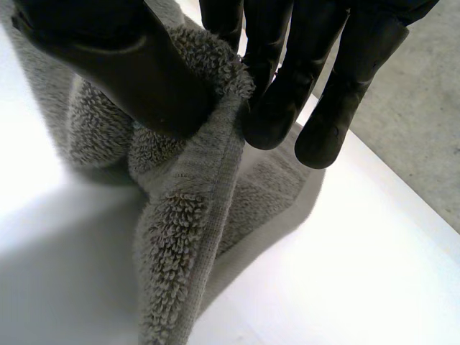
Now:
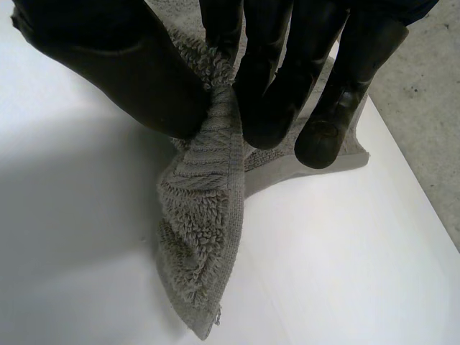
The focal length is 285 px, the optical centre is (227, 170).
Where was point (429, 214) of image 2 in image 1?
[418, 204]
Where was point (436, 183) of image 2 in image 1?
[414, 172]
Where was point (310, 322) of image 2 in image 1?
out of view
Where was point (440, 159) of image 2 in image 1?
[410, 148]
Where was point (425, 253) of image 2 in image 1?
[431, 248]
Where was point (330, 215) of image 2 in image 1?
[333, 249]
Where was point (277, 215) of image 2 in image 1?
[279, 276]
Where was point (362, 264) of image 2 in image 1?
[382, 292]
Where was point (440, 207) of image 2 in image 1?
[426, 193]
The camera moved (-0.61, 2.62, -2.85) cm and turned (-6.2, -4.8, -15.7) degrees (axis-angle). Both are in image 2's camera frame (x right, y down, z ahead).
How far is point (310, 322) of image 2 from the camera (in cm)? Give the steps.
In image 1: out of view, so can't triangulate
Depth by eye ≈ 20.6 cm
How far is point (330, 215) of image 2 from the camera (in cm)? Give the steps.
In image 1: (333, 249)
Lens distortion: small
Corrected for the turn = (333, 249) rotated by (6.2, 4.8, 15.7) degrees = (336, 248)
Shift in y = 248 - 215 = 33 px
Pixels from centre = 248 - 170 = 78 px
Depth = (focal length · move down - pixels from centre · move ahead) / shift = (285 · 2.62 - 78 · (-2.85)) / 33 = (746.7 - (-222.3)) / 33 = 969 / 33 = 29.4 cm
